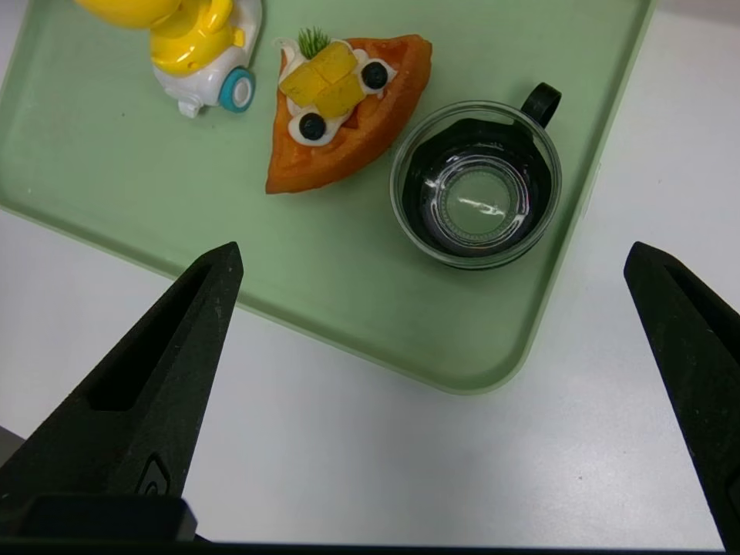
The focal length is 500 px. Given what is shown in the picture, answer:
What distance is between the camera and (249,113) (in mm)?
313

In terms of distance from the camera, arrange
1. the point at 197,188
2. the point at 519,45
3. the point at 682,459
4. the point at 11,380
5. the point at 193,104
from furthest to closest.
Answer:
the point at 11,380 > the point at 197,188 > the point at 193,104 > the point at 519,45 > the point at 682,459

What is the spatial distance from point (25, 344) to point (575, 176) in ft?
1.21

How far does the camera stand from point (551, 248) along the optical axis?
262 millimetres

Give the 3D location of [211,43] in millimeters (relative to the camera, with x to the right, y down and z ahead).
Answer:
(-85, -127, 274)

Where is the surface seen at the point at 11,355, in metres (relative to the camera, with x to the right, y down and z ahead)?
(-0.246, 0.054, 0.351)

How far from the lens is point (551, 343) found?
0.856ft

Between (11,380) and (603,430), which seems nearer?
(603,430)

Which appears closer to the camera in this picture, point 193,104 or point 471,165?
point 471,165

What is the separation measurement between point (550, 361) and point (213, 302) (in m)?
0.21

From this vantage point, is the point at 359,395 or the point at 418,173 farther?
the point at 359,395

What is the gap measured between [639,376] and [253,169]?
24.7 centimetres

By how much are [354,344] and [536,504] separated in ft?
0.42

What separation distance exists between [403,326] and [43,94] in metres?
0.30

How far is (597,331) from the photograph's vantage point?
0.26 meters

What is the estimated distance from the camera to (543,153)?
220 millimetres

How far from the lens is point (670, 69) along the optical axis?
0.831ft

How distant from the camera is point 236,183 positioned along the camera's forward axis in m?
0.31

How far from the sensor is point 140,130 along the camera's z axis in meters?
0.33

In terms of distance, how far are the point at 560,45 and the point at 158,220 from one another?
0.857 feet

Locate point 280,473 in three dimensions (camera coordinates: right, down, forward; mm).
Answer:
(-52, 115, 295)

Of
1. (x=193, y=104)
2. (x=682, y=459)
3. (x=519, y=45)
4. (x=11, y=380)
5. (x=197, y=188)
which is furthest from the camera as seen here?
(x=11, y=380)

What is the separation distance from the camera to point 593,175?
9.98 inches
